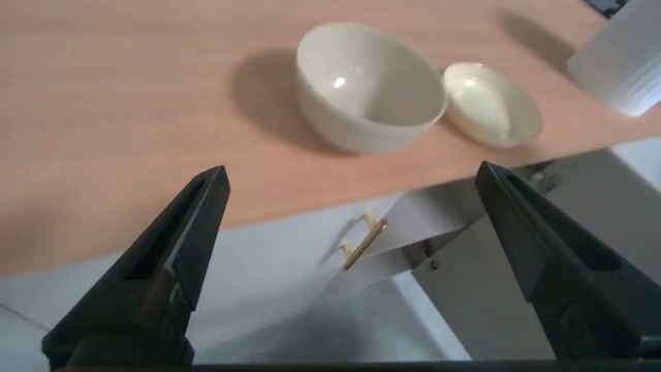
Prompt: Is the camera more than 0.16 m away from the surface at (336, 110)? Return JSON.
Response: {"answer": true}

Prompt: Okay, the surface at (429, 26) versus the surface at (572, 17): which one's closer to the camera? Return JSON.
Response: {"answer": "surface at (429, 26)"}

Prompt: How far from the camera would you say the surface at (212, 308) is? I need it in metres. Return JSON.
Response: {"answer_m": 0.475}

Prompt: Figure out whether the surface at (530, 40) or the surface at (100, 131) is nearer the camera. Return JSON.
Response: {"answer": "surface at (100, 131)"}

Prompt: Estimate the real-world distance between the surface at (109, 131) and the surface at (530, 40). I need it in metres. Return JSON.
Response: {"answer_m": 0.750}

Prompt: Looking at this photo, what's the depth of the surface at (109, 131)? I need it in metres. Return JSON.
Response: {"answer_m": 0.242}

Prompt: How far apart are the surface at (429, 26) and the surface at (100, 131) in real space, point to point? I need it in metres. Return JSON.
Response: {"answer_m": 0.503}

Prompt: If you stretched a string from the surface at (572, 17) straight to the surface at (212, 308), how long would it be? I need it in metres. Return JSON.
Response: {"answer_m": 1.132}

